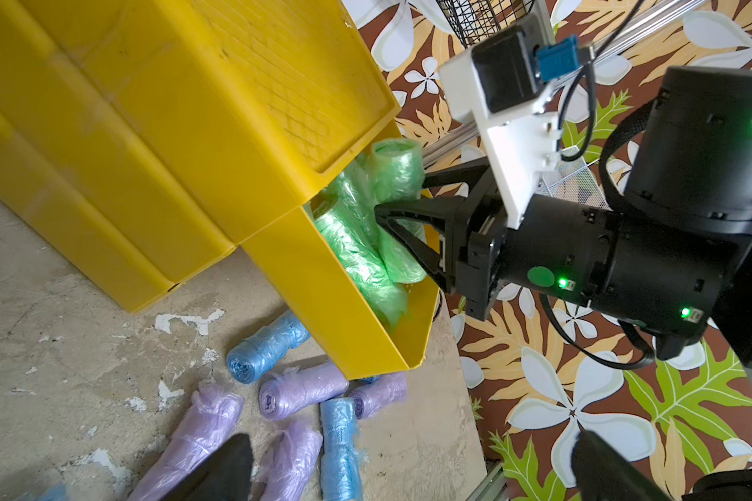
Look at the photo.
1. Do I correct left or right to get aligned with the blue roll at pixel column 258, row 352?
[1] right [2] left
[2] left
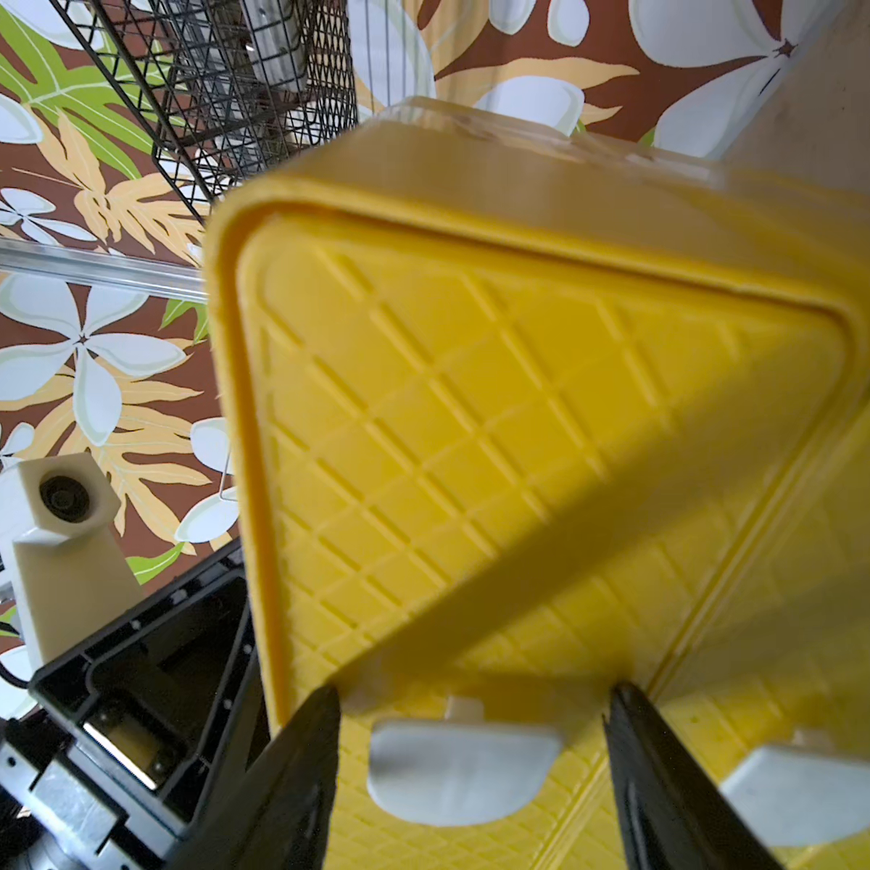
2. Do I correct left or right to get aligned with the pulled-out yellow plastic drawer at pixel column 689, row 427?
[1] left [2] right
[2] right
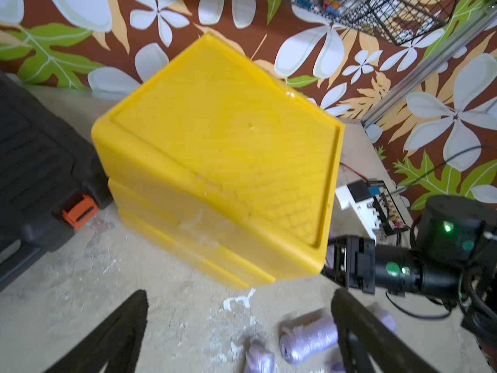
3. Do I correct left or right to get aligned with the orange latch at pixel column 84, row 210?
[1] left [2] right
[1] left
